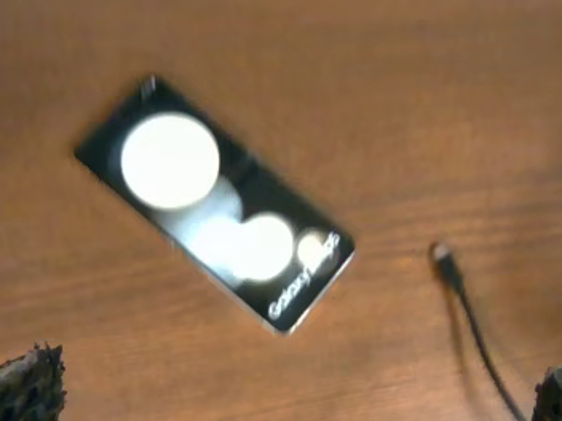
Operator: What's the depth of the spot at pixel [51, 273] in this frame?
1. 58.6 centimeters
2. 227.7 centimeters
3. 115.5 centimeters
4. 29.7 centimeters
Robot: 4. 29.7 centimeters
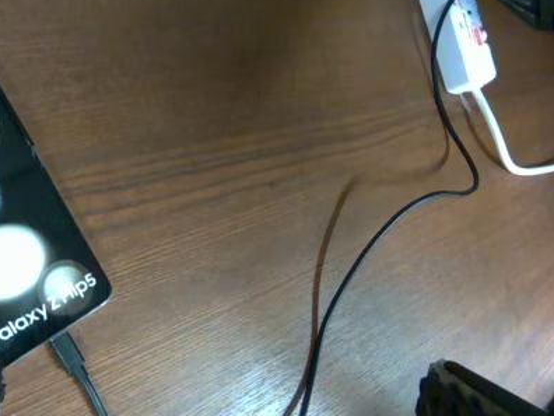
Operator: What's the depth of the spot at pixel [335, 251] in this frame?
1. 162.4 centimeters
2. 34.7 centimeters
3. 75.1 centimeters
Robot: 2. 34.7 centimeters
